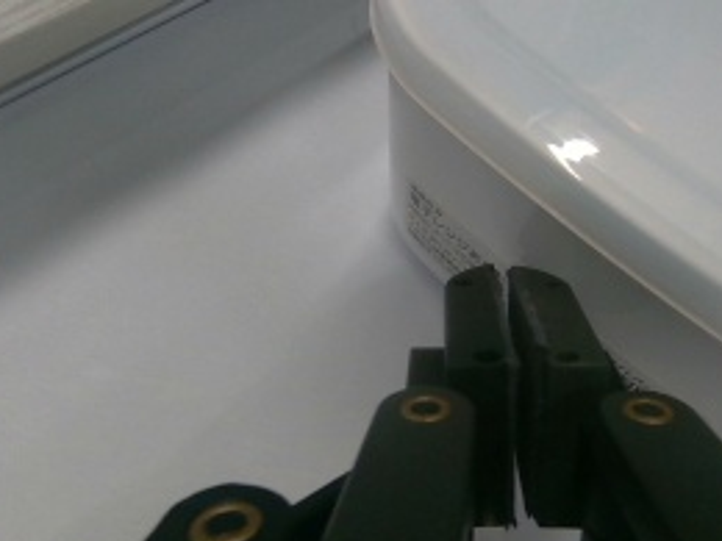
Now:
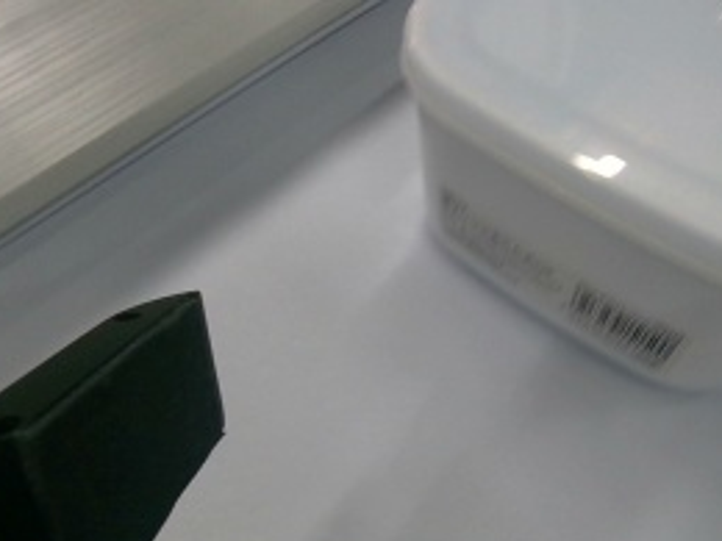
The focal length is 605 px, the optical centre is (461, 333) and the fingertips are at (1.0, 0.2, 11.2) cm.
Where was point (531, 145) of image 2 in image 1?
[516, 134]
